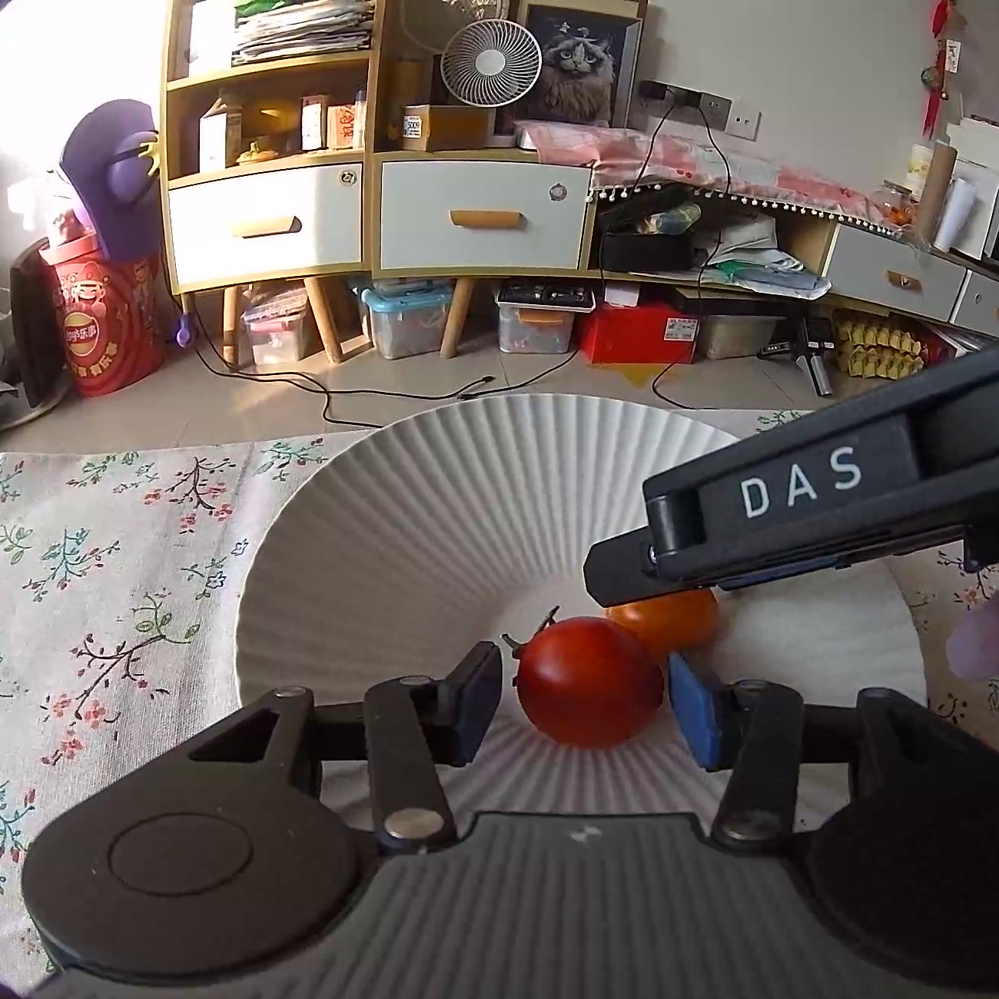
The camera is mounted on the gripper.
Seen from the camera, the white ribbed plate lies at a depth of 20.3 cm.
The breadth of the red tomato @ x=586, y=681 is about 3.6 cm.
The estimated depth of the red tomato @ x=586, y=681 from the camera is 14.3 cm.
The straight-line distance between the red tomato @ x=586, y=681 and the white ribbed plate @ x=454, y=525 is 8.6 cm.
